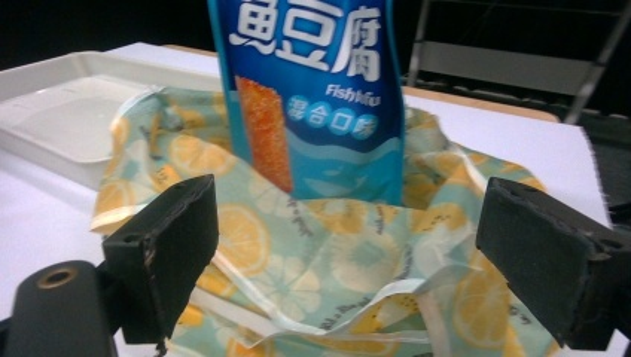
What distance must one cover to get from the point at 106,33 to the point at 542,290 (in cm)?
96.1

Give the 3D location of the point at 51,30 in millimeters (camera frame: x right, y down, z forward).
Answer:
(-556, -312, 678)

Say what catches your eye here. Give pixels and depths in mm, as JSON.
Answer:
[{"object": "tray", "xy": [67, 112], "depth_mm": 418}, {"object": "bag", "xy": [335, 261], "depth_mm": 182}, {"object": "pack", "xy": [313, 95], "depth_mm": 193}]

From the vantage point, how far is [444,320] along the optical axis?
0.446 feet

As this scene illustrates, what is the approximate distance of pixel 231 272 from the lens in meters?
0.163

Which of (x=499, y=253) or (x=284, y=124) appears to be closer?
(x=499, y=253)

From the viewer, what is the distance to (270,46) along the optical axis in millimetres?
204

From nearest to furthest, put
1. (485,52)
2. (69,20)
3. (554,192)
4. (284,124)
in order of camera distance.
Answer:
(284,124) → (554,192) → (69,20) → (485,52)

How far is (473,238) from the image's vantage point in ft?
0.478

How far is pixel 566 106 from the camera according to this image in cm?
175.8

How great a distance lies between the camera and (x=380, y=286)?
0.179 metres

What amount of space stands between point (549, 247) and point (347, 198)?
14.7 centimetres

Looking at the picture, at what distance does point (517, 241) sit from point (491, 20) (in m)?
1.827

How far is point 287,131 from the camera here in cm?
20.9

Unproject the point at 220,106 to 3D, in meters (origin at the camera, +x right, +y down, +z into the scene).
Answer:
(-0.079, -0.060, 0.272)

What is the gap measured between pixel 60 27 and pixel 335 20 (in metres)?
0.790

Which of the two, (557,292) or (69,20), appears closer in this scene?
(557,292)

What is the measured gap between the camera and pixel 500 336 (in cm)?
14.7
